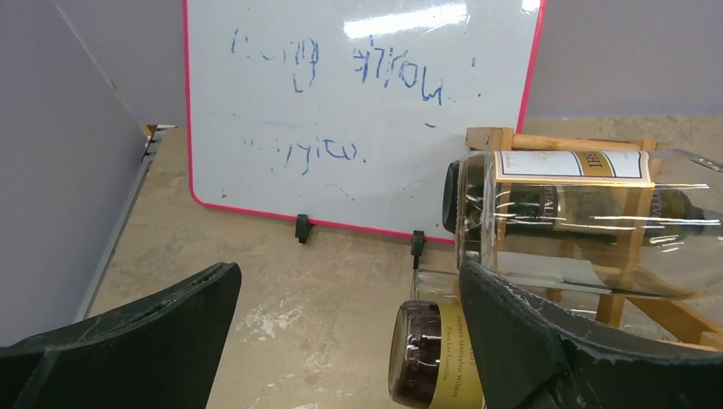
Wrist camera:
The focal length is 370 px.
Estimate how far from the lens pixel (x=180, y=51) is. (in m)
0.535 metres.

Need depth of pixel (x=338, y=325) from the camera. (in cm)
43.3 centimetres.

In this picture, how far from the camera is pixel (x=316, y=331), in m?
0.429 metres.

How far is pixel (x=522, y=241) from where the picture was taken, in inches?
8.4 inches.

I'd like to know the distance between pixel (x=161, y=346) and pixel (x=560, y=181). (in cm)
20.6 centimetres.

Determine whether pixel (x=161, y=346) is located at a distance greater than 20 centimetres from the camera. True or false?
False.

